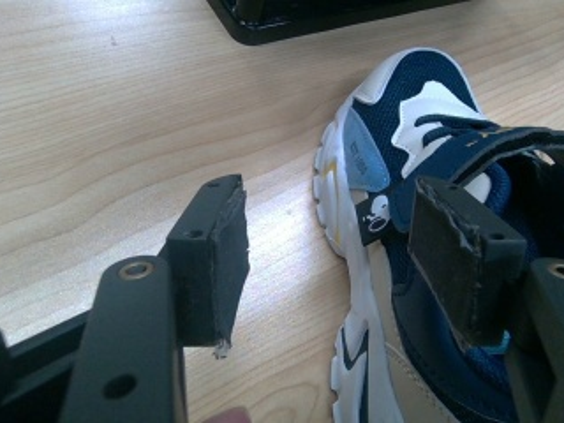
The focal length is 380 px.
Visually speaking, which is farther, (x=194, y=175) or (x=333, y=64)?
(x=333, y=64)

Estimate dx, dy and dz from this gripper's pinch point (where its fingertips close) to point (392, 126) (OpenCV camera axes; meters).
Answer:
(0.039, -0.034, 0.063)

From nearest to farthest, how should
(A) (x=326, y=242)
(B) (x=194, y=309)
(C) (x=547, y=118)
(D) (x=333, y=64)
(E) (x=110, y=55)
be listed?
(B) (x=194, y=309), (A) (x=326, y=242), (E) (x=110, y=55), (D) (x=333, y=64), (C) (x=547, y=118)

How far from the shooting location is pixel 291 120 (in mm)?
222

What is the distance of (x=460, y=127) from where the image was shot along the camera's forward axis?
0.165 meters

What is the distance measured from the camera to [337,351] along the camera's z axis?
166 mm

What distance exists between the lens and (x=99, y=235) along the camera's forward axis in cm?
17.0

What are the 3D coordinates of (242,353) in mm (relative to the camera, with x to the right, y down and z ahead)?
(-16, 59, 161)

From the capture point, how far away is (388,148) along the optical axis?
0.161 metres

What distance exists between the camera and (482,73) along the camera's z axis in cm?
28.6

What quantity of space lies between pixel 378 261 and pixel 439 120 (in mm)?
71

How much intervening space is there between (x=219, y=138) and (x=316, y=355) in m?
0.119

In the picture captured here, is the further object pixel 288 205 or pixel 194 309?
pixel 288 205

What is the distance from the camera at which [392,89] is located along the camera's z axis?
187 mm

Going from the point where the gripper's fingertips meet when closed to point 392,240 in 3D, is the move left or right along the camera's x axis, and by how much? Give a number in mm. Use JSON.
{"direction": "right", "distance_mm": 26}

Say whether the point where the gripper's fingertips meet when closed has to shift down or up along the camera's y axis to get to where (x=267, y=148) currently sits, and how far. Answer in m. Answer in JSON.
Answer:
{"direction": "up", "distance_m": 0.029}

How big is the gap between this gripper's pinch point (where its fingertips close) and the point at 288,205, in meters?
0.090

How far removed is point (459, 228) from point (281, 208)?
0.401ft

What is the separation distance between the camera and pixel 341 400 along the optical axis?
0.500 feet

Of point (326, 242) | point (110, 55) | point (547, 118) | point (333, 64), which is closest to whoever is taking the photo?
point (326, 242)

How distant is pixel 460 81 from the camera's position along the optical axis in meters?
0.202

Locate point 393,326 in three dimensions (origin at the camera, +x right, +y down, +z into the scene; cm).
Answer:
(3.8, 3.9, 12.8)

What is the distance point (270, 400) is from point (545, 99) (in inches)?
11.94

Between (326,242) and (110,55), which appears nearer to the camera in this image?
(326,242)

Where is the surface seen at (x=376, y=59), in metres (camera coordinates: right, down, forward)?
(0.066, -0.107, 0.265)

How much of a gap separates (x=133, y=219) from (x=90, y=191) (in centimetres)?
2.3

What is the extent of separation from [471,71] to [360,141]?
0.564ft
